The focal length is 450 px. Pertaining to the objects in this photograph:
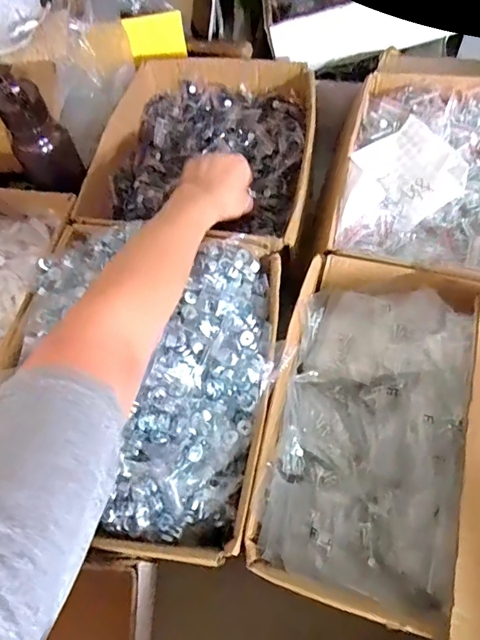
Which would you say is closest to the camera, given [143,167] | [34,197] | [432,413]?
[432,413]

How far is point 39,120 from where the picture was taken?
0.500 metres

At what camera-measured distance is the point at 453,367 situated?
43.6 cm

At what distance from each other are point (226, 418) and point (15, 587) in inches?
10.04

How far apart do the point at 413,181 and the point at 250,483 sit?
41.8 centimetres

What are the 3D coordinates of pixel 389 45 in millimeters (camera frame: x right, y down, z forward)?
(226, -416, 681)

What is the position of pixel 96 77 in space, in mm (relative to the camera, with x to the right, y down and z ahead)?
(-212, -357, 661)

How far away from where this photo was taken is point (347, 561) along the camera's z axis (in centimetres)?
39.9

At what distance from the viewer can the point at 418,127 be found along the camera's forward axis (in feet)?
1.877

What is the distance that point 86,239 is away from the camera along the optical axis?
507mm

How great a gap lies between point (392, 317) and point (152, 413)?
0.877 ft

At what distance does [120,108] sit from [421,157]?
1.362ft

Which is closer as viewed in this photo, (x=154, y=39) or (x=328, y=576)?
(x=328, y=576)

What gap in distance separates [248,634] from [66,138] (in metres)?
0.576

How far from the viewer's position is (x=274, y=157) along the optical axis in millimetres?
645

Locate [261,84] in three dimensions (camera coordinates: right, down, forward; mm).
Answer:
(32, -349, 666)

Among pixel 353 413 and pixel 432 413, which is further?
pixel 353 413

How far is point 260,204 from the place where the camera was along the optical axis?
64.4 cm

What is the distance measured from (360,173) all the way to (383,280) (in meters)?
0.130

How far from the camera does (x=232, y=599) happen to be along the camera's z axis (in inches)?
18.01

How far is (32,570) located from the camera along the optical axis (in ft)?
0.605

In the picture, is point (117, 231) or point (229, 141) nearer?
point (117, 231)

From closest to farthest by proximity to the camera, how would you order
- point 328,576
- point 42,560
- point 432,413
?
point 42,560 → point 328,576 → point 432,413
